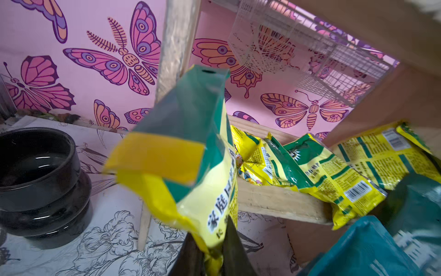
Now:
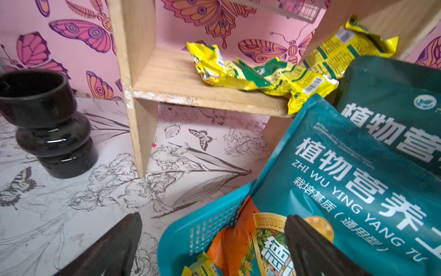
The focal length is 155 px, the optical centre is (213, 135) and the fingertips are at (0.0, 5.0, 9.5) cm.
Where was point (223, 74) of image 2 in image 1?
[268, 183]
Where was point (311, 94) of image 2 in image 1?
[357, 204]
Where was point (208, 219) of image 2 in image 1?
out of view
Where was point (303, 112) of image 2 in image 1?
[352, 231]
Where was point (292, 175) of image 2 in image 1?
out of view
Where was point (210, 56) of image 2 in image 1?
[253, 154]
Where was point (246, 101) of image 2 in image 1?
[284, 204]
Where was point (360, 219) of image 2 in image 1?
out of view
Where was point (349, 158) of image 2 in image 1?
out of view
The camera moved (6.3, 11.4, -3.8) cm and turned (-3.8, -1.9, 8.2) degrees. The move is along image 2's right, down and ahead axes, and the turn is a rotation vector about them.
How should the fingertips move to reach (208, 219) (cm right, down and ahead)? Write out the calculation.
Match in image 1: out of view, so can't triangulate
Estimated depth ≈ 22.7 cm
Right of the camera ≈ -0.7 cm
Down from the camera ≈ 11.5 cm
Offset = (right, down, depth) − fingertips = (-0.7, 11.5, 22.7) − (0.0, 5.0, 9.5) = (-0.7, 6.5, 13.2) cm
Between the fingers? no
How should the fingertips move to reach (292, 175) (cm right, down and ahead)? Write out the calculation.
Match in image 1: out of view, so can't triangulate
Estimated depth ≈ 20.5 cm
Right of the camera ≈ 10.5 cm
Down from the camera ≈ 4.9 cm
Offset = (right, down, depth) − fingertips = (10.5, 4.9, 20.5) − (0.0, 5.0, 9.5) = (10.5, -0.1, 11.0) cm
Between the fingers? no
